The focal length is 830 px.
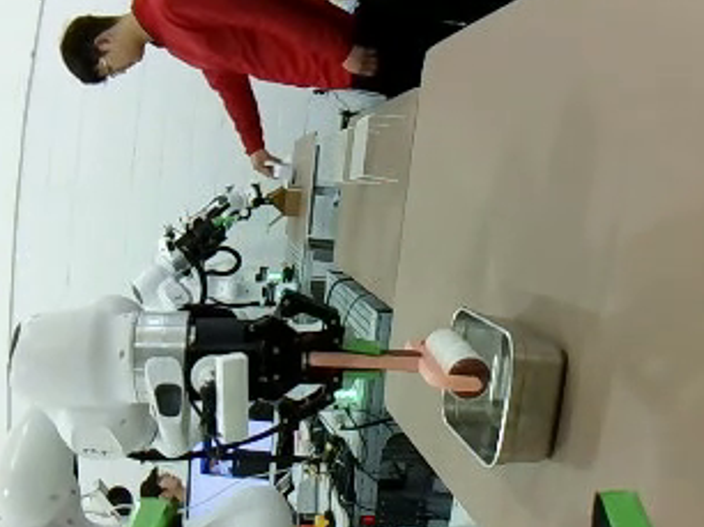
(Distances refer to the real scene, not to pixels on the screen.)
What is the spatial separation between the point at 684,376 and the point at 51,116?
401.6 cm

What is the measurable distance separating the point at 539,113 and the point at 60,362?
0.534 metres

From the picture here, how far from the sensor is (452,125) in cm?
115.1

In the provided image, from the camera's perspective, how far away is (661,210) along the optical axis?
1.921ft

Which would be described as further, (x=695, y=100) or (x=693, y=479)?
(x=695, y=100)

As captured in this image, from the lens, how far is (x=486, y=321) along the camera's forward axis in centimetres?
79.2

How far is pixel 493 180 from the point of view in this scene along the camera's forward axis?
0.956 metres

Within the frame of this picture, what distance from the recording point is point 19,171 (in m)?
4.028

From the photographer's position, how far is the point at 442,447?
1.038m

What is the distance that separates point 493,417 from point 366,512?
151.0cm

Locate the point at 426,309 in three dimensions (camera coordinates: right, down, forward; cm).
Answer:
(10.6, 6.5, 117.3)

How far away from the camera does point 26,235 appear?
405.7 cm

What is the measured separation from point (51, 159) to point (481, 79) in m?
3.479

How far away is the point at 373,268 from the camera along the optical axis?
2385 millimetres

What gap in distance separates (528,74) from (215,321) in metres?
0.427

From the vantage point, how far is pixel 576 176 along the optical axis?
0.739m

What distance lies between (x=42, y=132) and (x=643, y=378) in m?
3.968

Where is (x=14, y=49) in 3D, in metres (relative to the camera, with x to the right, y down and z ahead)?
(-1.751, -1.116, 3.982)

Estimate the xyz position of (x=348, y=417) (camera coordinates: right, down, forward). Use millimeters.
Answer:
(-12, 432, 2304)
